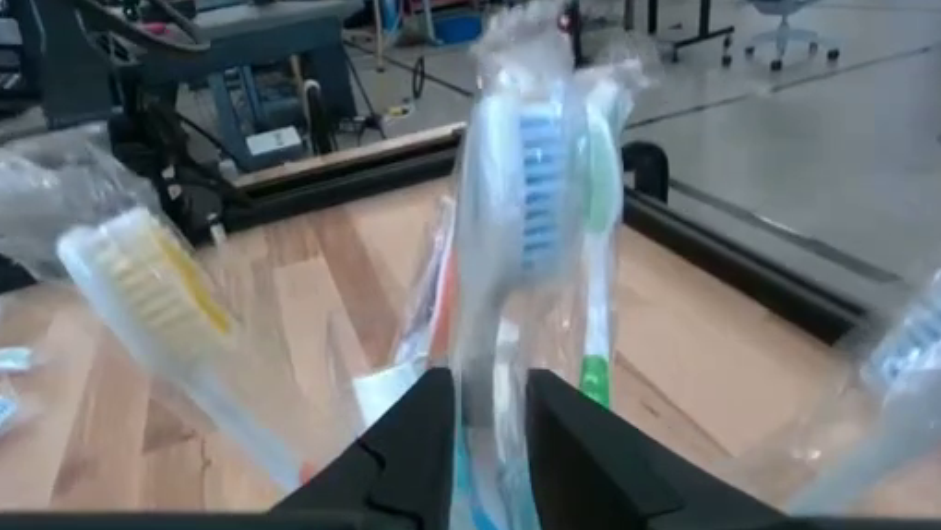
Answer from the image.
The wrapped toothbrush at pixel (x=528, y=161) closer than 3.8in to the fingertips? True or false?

true

